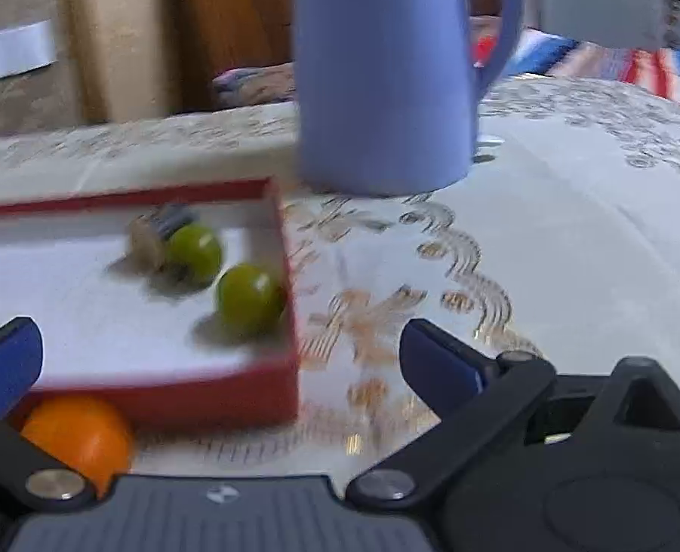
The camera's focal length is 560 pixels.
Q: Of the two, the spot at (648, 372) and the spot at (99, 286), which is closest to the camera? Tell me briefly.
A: The spot at (648, 372).
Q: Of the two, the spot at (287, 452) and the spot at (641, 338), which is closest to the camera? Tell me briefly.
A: The spot at (287, 452).
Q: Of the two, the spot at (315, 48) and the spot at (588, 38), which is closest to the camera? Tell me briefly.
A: The spot at (315, 48).
